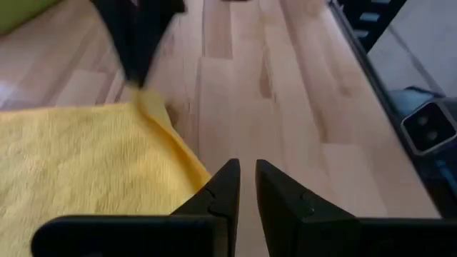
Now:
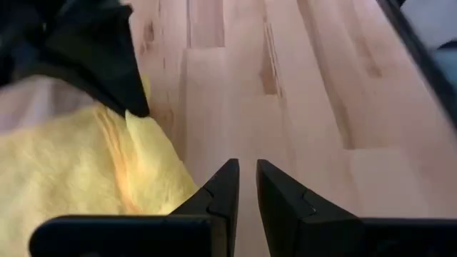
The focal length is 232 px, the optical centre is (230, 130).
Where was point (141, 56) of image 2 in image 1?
[164, 58]
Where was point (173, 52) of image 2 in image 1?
[192, 57]
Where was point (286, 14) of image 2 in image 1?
[280, 41]
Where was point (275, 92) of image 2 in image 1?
[271, 97]
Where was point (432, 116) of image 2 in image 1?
[383, 126]
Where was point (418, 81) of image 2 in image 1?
[375, 101]
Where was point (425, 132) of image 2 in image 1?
[378, 136]
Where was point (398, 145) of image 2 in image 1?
[359, 143]
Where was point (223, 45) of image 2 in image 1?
[231, 57]
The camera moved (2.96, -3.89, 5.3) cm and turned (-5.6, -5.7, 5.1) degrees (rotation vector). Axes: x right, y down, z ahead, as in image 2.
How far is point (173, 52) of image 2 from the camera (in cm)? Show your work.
Same point in image 1: (192, 57)
Lens distortion: small
With the camera's turn undone = (192, 57) rotated by (5.6, 5.7, -5.1) degrees = (207, 35)
Disparity in x = 207 - 173 = 34 px
Pixels from centre = 207 - 230 = -23 px
Depth = (focal length × move right - pixels from centre × move ahead) / disparity = (232 × 2.96 - (-23) × 5.3) / 34 = (686.72 - (-121.9)) / 34 = 808.62 / 34 = 23.8 cm
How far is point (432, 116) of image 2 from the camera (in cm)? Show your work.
Same point in image 1: (383, 126)
Lens distortion: small
With the camera's turn undone = (383, 126) rotated by (5.6, 5.7, -5.1) degrees = (418, 86)
Disparity in y = 86 - 116 = -30 px
Pixels from centre = 86 - 130 = -44 px
Depth = (focal length × move down - pixels from centre × move ahead) / disparity = (232 × (-3.89) - (-44) × 5.3) / (-30) = (-902.48 - (-233.2)) / (-30) = -669.28 / (-30) = 22.3 cm
